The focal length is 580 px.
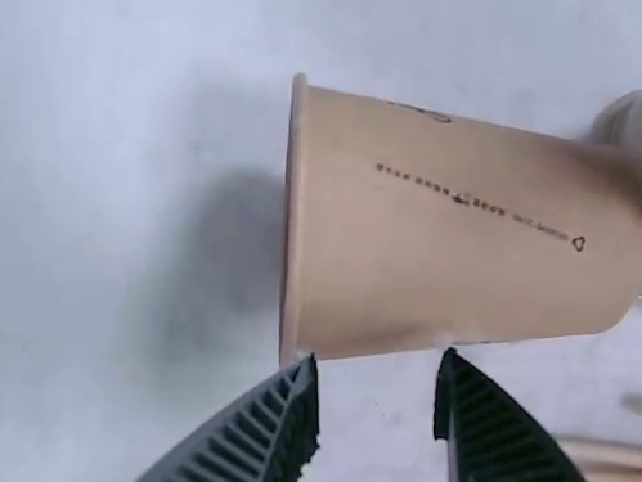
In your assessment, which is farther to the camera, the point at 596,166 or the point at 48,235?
the point at 48,235

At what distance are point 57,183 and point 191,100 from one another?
4.7 centimetres

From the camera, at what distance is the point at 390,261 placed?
0.401ft

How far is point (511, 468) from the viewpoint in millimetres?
90

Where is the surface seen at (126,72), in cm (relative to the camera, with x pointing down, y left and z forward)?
(-5.1, 5.9, 18.2)

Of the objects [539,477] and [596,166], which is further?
[596,166]

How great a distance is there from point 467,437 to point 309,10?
0.140 metres

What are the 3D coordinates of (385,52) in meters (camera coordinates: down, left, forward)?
(-0.059, -0.020, 0.185)

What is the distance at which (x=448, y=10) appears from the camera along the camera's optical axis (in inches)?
7.36

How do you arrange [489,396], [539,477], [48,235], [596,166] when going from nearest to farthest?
1. [539,477]
2. [489,396]
3. [596,166]
4. [48,235]

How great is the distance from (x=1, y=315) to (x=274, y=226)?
0.083 m

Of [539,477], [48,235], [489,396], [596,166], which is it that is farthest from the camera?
[48,235]

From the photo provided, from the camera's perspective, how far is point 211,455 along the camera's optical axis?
9.5 centimetres

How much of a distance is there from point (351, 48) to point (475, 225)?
85mm

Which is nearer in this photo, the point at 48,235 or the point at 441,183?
the point at 441,183

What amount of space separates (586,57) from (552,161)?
0.069 m

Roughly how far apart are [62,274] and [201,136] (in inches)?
2.27

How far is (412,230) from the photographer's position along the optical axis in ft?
0.405

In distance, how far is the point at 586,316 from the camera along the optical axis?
0.140 metres

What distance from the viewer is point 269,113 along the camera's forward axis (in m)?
0.182

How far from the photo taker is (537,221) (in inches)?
5.15

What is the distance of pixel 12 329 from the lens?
173mm

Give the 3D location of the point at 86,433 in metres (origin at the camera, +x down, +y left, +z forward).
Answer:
(0.055, 0.067, 0.169)
